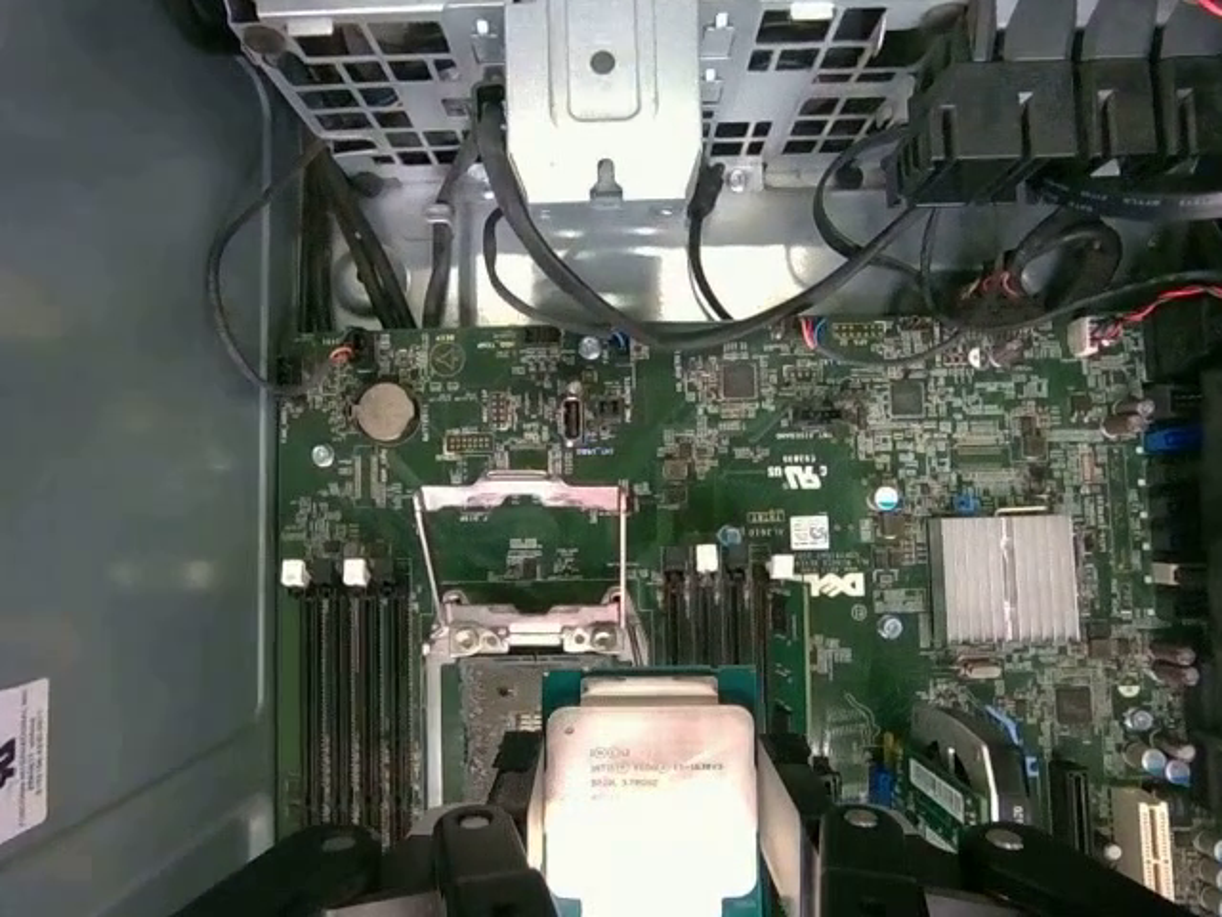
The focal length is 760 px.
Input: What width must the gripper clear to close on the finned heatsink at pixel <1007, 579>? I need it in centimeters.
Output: 4.7 cm wide.
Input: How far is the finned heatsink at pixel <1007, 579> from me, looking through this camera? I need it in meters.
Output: Depth: 0.248 m.
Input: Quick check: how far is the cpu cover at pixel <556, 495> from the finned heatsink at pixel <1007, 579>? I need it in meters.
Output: Estimated: 0.152 m.
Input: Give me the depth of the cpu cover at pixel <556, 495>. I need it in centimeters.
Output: About 25.8 cm from the camera.
